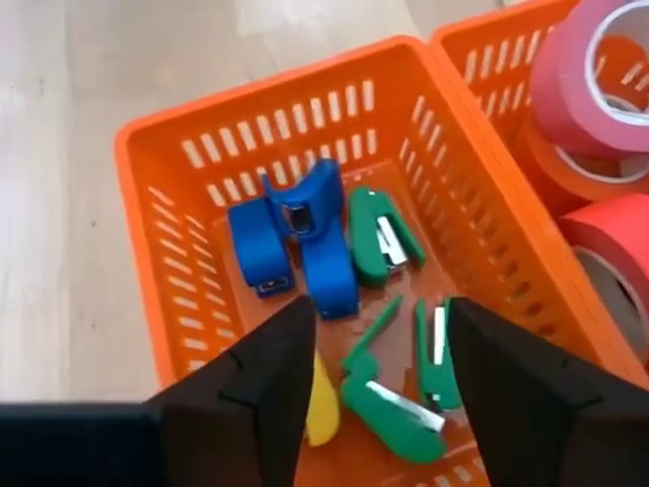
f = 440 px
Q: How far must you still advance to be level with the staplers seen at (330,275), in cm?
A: 5.1
